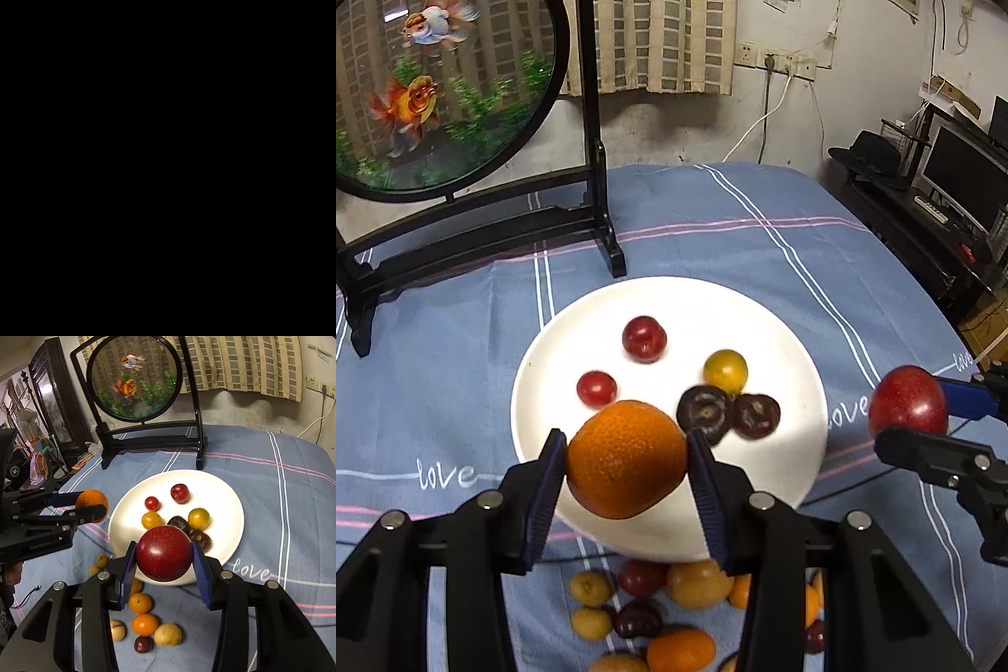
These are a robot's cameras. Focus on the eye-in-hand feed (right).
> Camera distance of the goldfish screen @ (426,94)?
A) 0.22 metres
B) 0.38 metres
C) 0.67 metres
A)
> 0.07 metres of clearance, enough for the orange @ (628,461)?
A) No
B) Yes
B)
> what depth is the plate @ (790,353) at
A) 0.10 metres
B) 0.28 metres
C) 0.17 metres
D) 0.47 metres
B)
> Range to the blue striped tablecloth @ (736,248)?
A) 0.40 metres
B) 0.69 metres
A)
